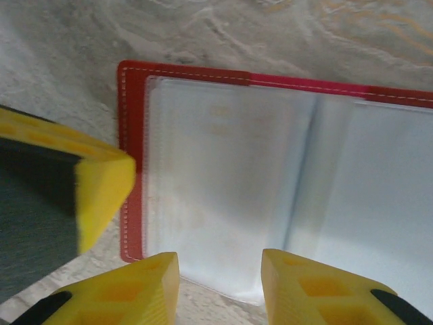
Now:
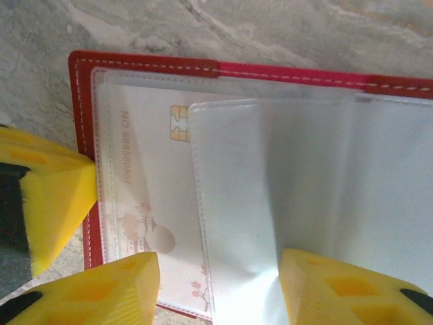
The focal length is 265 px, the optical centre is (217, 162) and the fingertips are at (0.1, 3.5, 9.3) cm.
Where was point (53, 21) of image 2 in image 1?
[101, 37]
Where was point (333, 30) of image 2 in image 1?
[326, 50]
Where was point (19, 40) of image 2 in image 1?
[72, 52]
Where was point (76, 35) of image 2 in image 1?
[120, 48]
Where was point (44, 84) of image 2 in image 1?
[90, 88]
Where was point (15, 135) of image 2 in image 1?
[65, 131]
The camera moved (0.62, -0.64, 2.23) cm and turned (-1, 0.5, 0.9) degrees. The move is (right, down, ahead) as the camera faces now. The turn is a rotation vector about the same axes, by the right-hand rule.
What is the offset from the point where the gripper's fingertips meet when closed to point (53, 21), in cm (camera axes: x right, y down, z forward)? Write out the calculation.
Same point in image 1: (101, 37)
Lens distortion: small
Without the rotation = (101, 37) rotated by (1, -0.5, -0.9) degrees = (95, 33)
Parallax in x = 95 − 53 = 42 px
Pixels from centre = 95 − 217 = -122 px
Depth = (focal length × move right − pixels from centre × move ahead) ÷ parallax = (265 × 0.62 − (-122) × 2.23) ÷ 42 = (164.3 − (-272.06)) ÷ 42 = 436.36 ÷ 42 = 10.4 cm
Right of the camera = (x − centre x) × depth ÷ focal length = (53 − 217) × 10.4 ÷ 265 = -6.4 cm
Down from the camera = (y − centre y) × depth ÷ focal length = (21 − 162) × 10.4 ÷ 265 = -5.5 cm
From the fingertips = (right, down, depth) − fingertips = (-6.4, -5.5, 10.4) − (0.1, 3.5, 9.3) = (-6.5, -9.0, 1.1) cm
Would the fingertips close on that exact spot? no
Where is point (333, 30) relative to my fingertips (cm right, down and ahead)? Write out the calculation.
Same point in image 1: (326, 50)
Lens distortion: small
Without the rotation = (326, 50) rotated by (1, -0.5, -0.9) degrees = (322, 43)
Parallax in y = 43 − 30 = 13 px
Pixels from centre = 43 − 162 = -119 px
Depth = (focal length × move down − pixels from centre × move ahead) ÷ parallax = (265 × (-0.64) − (-119) × 2.23) ÷ 13 = (-169.6 − (-265.37)) ÷ 13 = 95.77 ÷ 13 = 7.4 cm
Right of the camera = (x − centre x) × depth ÷ focal length = (333 − 217) × 7.4 ÷ 265 = 3.2 cm
Down from the camera = (y − centre y) × depth ÷ focal length = (30 − 162) × 7.4 ÷ 265 = -3.7 cm
From the fingertips = (right, down, depth) − fingertips = (3.2, -3.7, 7.4) − (0.1, 3.5, 9.3) = (3.1, -7.2, -1.9) cm
Would the fingertips close on that exact spot? no
